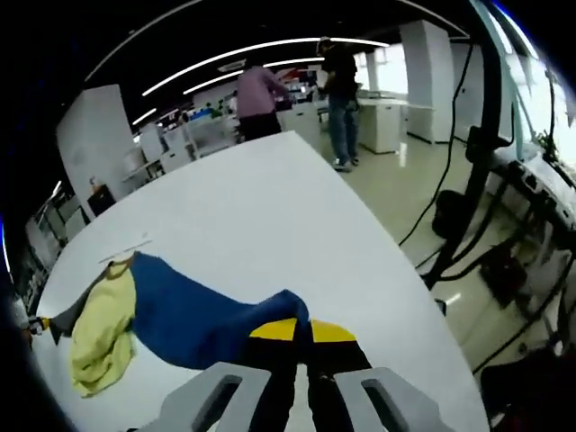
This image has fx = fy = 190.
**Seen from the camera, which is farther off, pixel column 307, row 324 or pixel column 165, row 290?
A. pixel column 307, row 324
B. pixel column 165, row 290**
B

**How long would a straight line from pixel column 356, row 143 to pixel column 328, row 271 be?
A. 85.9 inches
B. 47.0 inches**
A

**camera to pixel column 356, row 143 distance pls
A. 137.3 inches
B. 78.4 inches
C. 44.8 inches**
B

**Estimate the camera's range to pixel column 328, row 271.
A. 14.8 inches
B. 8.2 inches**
B

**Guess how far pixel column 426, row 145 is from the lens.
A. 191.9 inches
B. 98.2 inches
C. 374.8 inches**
B

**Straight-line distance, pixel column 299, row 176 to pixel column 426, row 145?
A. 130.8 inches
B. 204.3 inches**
A

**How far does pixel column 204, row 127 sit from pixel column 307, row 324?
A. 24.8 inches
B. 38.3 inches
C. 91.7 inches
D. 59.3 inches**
C

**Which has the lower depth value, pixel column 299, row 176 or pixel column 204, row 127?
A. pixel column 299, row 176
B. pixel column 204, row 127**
A

